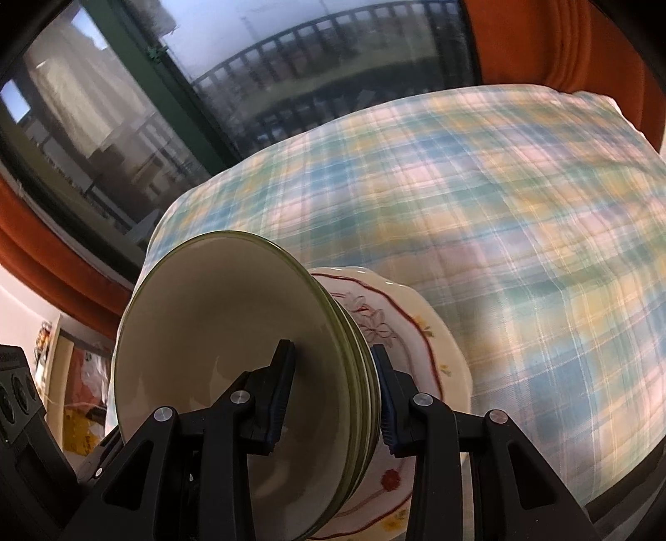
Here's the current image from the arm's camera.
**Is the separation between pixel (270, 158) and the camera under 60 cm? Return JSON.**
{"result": true}

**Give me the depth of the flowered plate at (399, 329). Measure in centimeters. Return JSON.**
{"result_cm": 14.0}

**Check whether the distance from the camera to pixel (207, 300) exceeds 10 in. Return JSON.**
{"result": false}

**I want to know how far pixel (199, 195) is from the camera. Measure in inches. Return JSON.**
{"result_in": 18.2}

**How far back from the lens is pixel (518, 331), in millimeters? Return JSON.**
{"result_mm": 152}

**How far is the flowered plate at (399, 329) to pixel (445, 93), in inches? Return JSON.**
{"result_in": 18.1}

